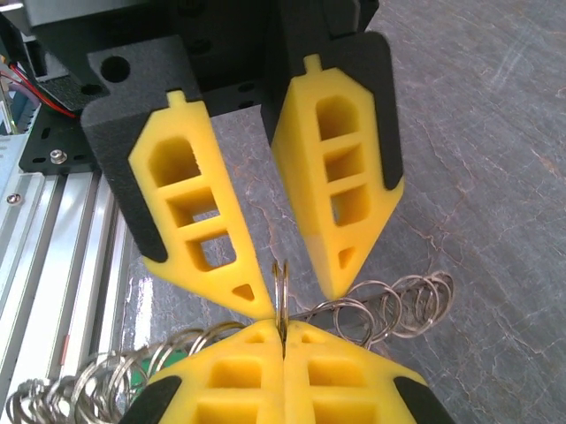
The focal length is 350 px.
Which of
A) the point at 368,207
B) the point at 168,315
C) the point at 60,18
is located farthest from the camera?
the point at 168,315

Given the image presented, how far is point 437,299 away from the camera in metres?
0.250

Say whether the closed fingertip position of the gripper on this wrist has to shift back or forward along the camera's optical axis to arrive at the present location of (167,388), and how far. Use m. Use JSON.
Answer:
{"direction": "back", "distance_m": 0.033}

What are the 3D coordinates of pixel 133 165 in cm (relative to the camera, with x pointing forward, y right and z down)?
(7.9, -3.5, -1.0)

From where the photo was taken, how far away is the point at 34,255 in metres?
0.266

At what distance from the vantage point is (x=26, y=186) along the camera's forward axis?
299 millimetres

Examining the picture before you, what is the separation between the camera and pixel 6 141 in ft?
1.082

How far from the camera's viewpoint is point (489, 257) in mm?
278

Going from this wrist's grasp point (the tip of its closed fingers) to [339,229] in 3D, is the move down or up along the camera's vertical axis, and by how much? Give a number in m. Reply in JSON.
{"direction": "up", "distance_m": 0.030}

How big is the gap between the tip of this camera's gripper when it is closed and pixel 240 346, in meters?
0.021

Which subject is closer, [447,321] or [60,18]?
[60,18]

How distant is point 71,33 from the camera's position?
0.074 metres

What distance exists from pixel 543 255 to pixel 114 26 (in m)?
0.331

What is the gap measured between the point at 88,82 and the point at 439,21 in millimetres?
537

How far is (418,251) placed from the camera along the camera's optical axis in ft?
0.916

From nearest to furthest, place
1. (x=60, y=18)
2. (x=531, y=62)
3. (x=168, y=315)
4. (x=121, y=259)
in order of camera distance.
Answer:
(x=60, y=18) < (x=168, y=315) < (x=121, y=259) < (x=531, y=62)

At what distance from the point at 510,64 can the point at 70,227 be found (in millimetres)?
528

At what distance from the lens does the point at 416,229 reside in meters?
0.291

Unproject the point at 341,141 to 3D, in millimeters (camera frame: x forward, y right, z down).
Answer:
(89, 14, -17)

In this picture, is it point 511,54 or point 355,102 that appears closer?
point 355,102

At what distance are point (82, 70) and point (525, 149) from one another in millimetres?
397

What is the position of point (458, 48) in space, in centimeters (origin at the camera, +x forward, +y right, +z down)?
(45.3, 22.7, -21.3)

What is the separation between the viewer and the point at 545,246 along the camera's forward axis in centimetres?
28.5

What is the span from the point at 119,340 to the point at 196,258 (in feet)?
0.606

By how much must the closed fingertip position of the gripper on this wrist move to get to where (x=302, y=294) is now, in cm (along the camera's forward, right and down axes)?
(16.2, 1.1, 2.8)

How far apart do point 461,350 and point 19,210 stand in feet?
1.182

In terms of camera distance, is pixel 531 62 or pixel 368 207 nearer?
pixel 368 207
